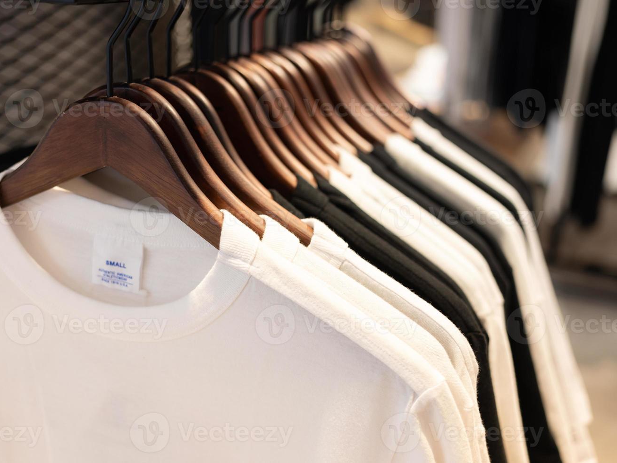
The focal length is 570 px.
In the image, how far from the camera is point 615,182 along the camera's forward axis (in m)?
2.34

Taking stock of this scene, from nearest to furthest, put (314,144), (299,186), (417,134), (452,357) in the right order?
(452,357)
(299,186)
(314,144)
(417,134)

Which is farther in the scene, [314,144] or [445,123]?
[445,123]

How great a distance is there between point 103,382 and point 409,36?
3.63 m

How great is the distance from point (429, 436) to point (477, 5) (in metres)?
2.09

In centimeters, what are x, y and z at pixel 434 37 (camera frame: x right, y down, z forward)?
(81, -126, 371)

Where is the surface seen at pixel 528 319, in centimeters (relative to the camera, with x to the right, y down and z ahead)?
(31, 13, 82)

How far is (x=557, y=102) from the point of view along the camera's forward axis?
7.34ft

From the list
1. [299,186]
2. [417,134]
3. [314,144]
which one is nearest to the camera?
[299,186]

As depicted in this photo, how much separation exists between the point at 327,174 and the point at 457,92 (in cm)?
176

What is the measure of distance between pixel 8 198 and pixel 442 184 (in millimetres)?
570

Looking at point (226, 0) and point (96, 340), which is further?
point (226, 0)

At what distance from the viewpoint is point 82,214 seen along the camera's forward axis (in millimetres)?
625

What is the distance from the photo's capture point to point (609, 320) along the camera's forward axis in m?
2.06

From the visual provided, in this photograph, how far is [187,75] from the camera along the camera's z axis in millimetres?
719

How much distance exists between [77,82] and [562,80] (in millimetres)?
1802

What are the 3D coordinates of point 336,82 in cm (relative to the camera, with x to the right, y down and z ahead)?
(5, -25, 95)

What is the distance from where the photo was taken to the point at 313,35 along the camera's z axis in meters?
1.06

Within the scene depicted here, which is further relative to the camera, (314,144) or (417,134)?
(417,134)

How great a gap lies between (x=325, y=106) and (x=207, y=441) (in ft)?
1.74

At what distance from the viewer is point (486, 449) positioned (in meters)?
0.57

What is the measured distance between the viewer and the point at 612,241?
8.13 feet

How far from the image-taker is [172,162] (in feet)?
1.80
